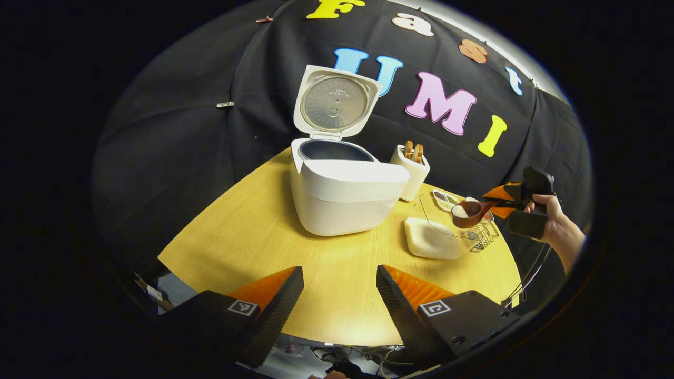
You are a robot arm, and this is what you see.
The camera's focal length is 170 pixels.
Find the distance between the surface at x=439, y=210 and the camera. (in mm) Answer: Estimated at 585 millimetres.
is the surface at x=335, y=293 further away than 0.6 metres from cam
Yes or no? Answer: no
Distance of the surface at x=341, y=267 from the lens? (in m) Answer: Its depth is about 0.315 metres.
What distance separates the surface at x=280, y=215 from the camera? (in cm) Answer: That's 40.2 centimetres.
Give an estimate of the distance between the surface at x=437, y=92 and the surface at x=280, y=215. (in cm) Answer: Roughly 87.9 centimetres in a straight line.
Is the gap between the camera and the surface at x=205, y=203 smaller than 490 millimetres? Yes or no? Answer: no
